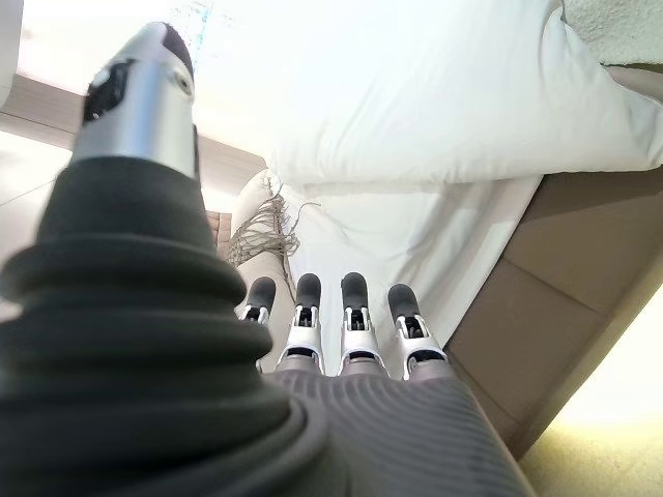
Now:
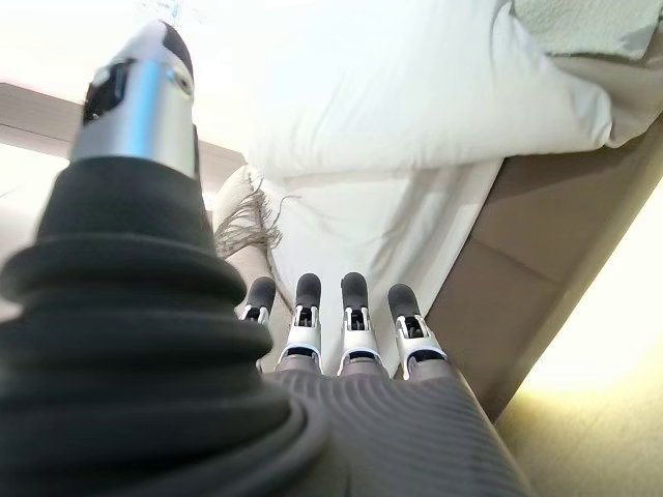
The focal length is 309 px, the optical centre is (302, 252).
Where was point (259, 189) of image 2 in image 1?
[278, 195]
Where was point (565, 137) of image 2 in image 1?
[619, 155]
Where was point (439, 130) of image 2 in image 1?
[477, 142]
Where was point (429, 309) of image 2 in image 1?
[454, 331]
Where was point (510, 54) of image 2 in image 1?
[561, 62]
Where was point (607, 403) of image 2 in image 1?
[644, 445]
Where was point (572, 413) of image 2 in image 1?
[606, 454]
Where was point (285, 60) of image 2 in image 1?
[312, 65]
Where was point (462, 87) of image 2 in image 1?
[505, 97]
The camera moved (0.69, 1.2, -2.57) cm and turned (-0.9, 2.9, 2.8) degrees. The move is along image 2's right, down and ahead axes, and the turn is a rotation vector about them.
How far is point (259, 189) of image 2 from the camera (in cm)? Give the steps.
Same point in image 1: (278, 195)
Lens distortion: small
With the camera's turn undone = (278, 195) rotated by (0.9, -2.9, -2.8) degrees = (259, 191)
Parallax in y = 191 - 189 = 2 px, too small to triangulate
Depth by eye ≈ 138.0 cm
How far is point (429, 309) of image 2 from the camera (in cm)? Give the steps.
Same point in image 1: (454, 331)
Lens distortion: small
With the camera's turn undone = (454, 331) rotated by (0.9, -2.9, -2.8) degrees = (438, 317)
Parallax in x = 438 - 429 = 9 px, too small to triangulate
Depth by eye ≈ 66.5 cm
